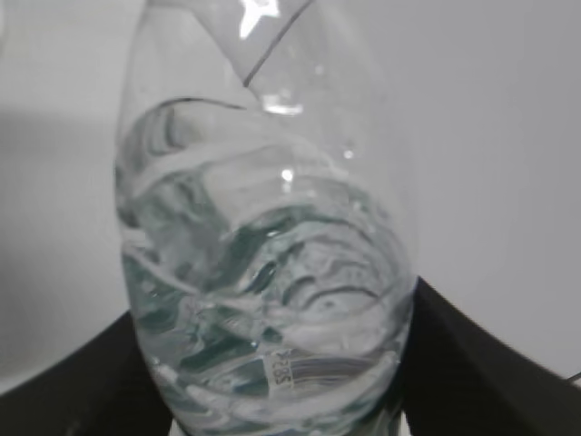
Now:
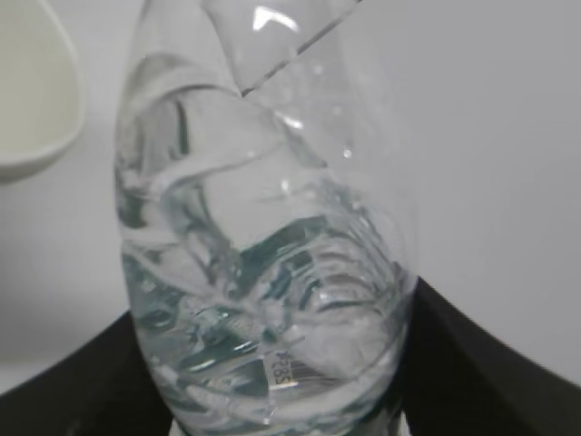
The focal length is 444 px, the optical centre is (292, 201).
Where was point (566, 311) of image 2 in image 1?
out of view
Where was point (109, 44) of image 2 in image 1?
[100, 62]
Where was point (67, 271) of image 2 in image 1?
[104, 289]
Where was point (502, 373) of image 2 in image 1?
on the gripper
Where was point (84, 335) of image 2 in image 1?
hidden
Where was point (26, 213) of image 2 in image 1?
[52, 242]
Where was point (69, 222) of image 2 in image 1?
[97, 243]
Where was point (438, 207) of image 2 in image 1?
[473, 141]
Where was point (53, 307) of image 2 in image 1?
[97, 327]
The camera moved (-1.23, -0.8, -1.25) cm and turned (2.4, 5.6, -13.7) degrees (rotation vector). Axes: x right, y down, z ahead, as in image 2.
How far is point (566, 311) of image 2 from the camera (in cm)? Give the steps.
Same point in image 1: out of view, so can't triangulate
Depth ≈ 35.9 cm
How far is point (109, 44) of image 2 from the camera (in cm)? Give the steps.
Same point in image 1: (100, 62)
Lens distortion: small
Without the rotation = (100, 62) rotated by (-2.4, -5.6, 13.7) degrees = (88, 29)
Disparity in x = 88 − 109 = -21 px
Pixels from centre = 88 − 292 = -204 px
Depth = (focal length × move right − pixels from centre × move ahead) ÷ disparity = (444 × (-1.23) − (-204) × (-1.25)) ÷ (-21) = (-546.12 − 255) ÷ (-21) = -801.12 ÷ (-21) = 38.1 cm
